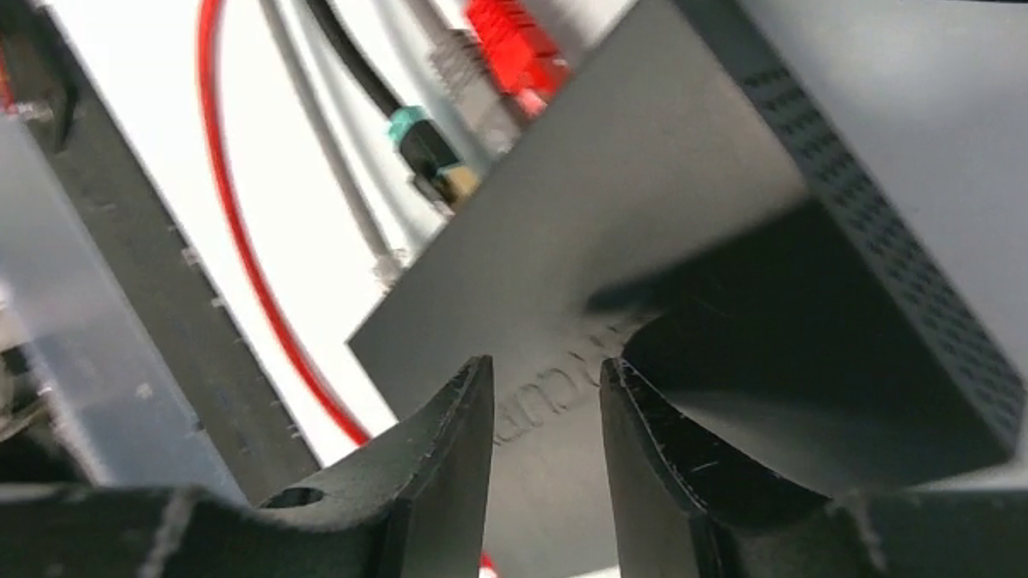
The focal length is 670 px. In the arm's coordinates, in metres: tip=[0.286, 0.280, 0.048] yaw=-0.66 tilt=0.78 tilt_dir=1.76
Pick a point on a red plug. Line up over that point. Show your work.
Red plug: pixel (524, 60)
Spot straight below the gripper: (579, 349)
Gap right in the picture ≈ -0.020 m
Gap up in the picture ≈ 0.064 m
Picture right, in the arm's axes = (cos(yaw), sin(yaw)) = (cos(-0.66), sin(-0.66)) = (0.790, -0.613)
Picture up, in the arm's axes = (-sin(yaw), cos(yaw)) = (0.613, 0.790)
Move = gap right × picture right + gap up × picture up = -0.020 × (0.790, -0.613) + 0.064 × (0.613, 0.790) = (0.023, 0.063) m
New position = tip + move = (0.286, 0.280) + (0.023, 0.063) = (0.309, 0.343) m
Distance to move = √(0.023² + 0.063²) = 0.067 m
Lined up already (within 0.02 m)? 0.067 ≥ 0.02, so no
